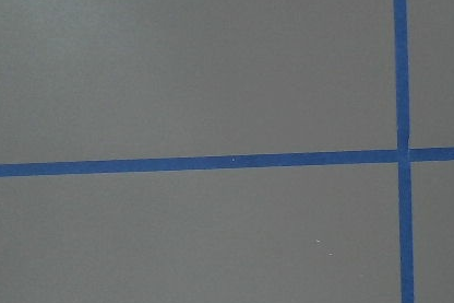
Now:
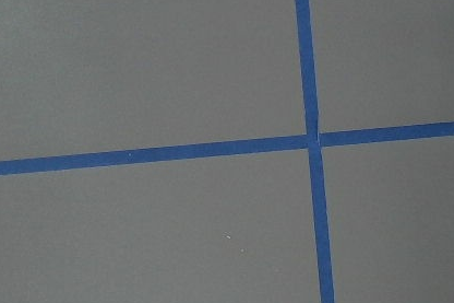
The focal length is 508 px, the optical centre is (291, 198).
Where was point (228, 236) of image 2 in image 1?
[320, 240]
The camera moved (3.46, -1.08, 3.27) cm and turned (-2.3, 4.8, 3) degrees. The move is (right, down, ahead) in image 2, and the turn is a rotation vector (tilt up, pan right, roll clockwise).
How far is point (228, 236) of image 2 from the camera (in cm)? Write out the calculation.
In image 1: (320, 240)
Lens distortion: small
Without the rotation = (320, 240) rotated by (2.3, -4.8, -3) degrees = (279, 219)
Parallax in x = 279 - 228 = 51 px
Pixels from centre = 279 - 291 = -12 px
Depth = (focal length * move right - pixels from centre * move ahead) / parallax = (508 * 3.46 - (-12) * 3.27) / 51 = (1757.68 - (-39.24)) / 51 = 1796.92 / 51 = 35.2 cm
